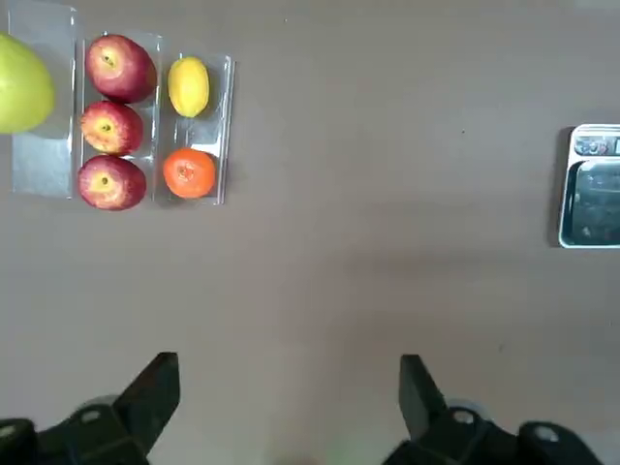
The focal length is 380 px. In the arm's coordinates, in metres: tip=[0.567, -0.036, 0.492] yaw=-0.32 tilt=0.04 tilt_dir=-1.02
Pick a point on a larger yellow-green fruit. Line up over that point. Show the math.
Larger yellow-green fruit: at (26, 86)
Going straight down, the gripper lands at: (303, 224)
Offset right in the image ~ -0.299 m
Offset up in the image ~ 0.179 m
Image right, in the arm's axes = (cos(yaw), sin(yaw)) = (cos(-0.32), sin(-0.32)) = (0.949, -0.315)
Image up, in the arm's axes = (-sin(yaw), cos(yaw)) = (0.315, 0.949)
Move = offset right * image right + offset up * image up = -0.299 * (0.949, -0.315) + 0.179 * (0.315, 0.949) = (-0.227, 0.264) m
Target = tip + move = (0.567, -0.036) + (-0.227, 0.264) = (0.340, 0.228) m
Distance to move = sqrt((-0.227)**2 + 0.264**2) = 0.348 m
Already lined up (within 0.02 m)? 0.348 >= 0.02, so no
